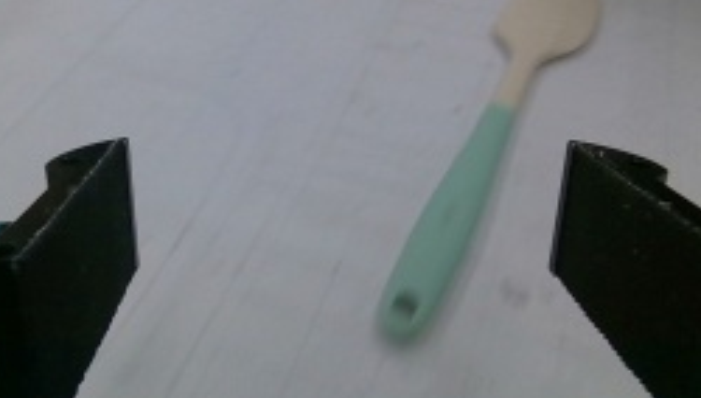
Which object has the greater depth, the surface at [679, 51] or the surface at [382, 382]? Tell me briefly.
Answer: It's the surface at [679, 51].
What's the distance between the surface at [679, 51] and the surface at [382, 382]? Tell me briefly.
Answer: Best guess: 8.2 inches.
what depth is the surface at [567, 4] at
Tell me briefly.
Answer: Approximately 12.1 inches.
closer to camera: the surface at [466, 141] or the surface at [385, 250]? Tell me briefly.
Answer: The surface at [385, 250] is closest.
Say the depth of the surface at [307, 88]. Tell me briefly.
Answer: The camera is 10.4 inches from the surface at [307, 88].
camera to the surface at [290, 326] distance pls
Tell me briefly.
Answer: The surface at [290, 326] sits about 7.6 inches away.
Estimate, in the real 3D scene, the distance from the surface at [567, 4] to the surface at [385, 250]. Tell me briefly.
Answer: approx 7.0 inches
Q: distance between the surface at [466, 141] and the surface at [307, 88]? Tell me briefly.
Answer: About 2.9 inches, straight-line.
